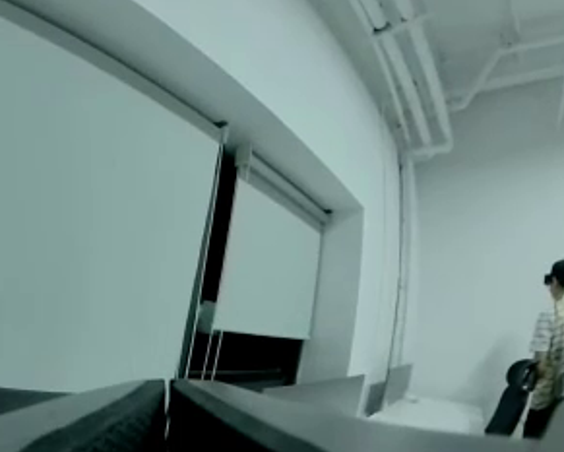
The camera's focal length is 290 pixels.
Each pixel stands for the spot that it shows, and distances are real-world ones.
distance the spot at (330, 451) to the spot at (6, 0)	86.2 centimeters.
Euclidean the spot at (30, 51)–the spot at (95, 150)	27.2 centimeters.
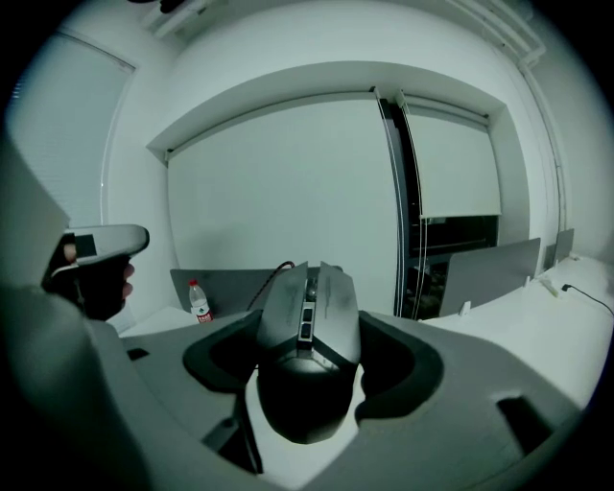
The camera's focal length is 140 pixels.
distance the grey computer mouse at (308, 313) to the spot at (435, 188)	78.6 centimeters.
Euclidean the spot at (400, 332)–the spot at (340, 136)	66.7 centimeters.
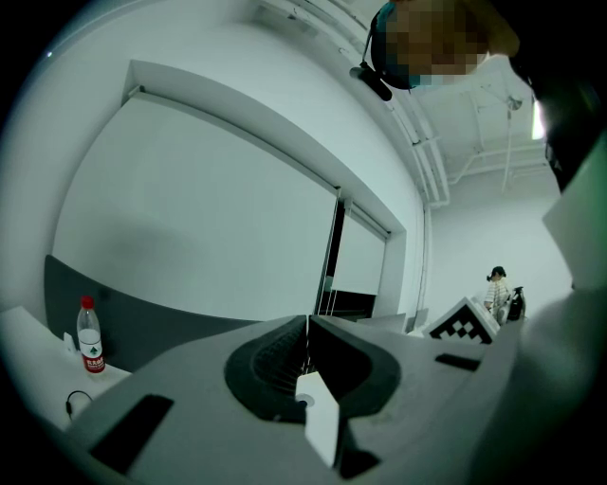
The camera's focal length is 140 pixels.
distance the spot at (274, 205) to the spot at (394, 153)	150.6 centimeters.
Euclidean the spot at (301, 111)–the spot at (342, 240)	78.0 centimeters.
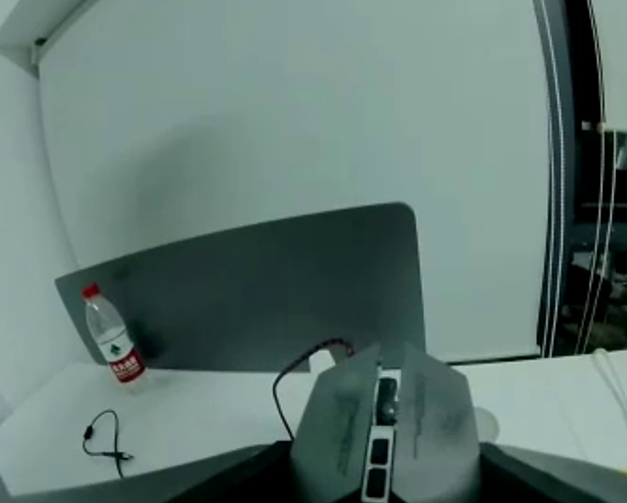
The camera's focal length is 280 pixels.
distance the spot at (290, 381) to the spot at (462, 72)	57.7 centimeters.
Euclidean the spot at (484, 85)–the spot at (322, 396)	52.5 centimeters.
